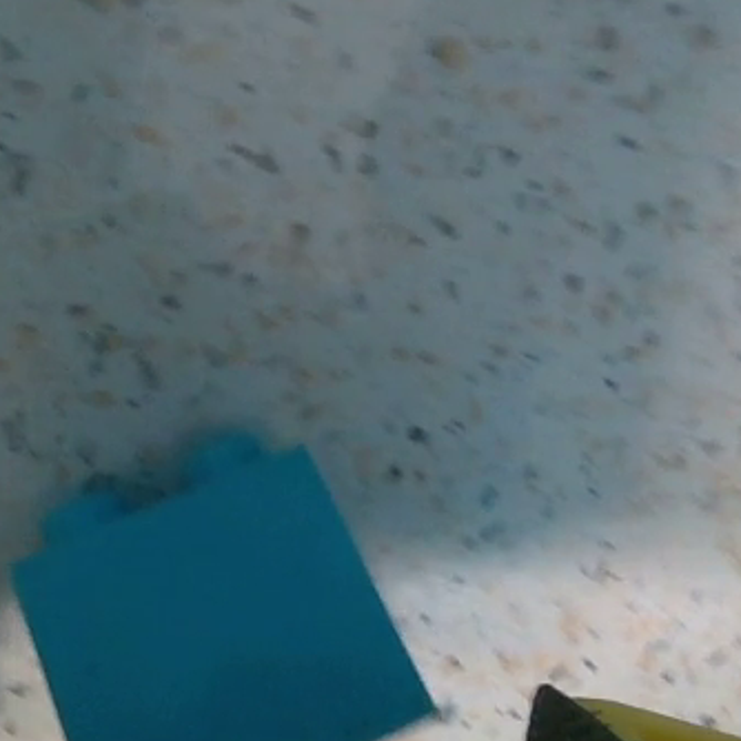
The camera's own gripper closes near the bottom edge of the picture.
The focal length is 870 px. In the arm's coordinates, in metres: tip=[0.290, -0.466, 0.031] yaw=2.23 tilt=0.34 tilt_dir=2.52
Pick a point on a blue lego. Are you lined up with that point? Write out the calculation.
Blue lego: at (214, 648)
Going straight down, the gripper lands at: (218, 655)
Offset right in the image: about -0.006 m
Offset up in the image: about 0.017 m
Image right, in the arm's axes = (cos(yaw), sin(yaw)) = (cos(2.23), sin(2.23)) = (-0.612, 0.790)
Image up, in the arm's axes = (-sin(yaw), cos(yaw)) = (-0.790, -0.612)
Move = offset right * image right + offset up * image up = -0.006 * (-0.612, 0.790) + 0.017 * (-0.790, -0.612) = (-0.010, -0.015) m
Goal = tip + move = (0.290, -0.466) + (-0.010, -0.015) = (0.280, -0.481) m
Distance to move = sqrt((-0.010)^2 + (-0.015)^2) = 0.018 m
Lined up (within 0.02 m)? 0.018 < 0.02, so yes
